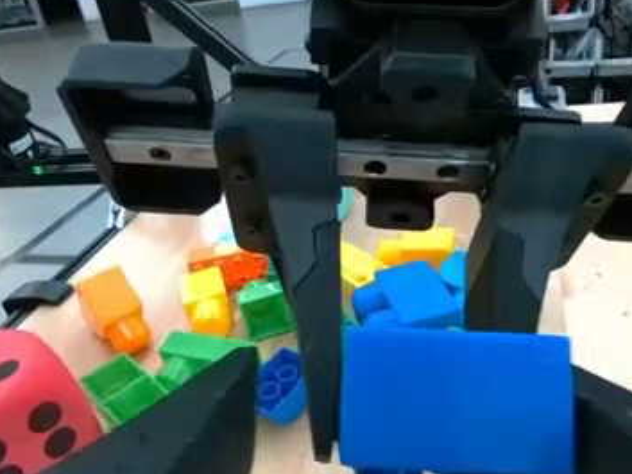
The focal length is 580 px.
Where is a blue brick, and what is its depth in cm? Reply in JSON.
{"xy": [455, 396], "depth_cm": 8.4}
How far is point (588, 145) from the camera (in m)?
0.14
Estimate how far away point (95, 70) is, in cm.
14.9
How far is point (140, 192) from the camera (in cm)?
17.9
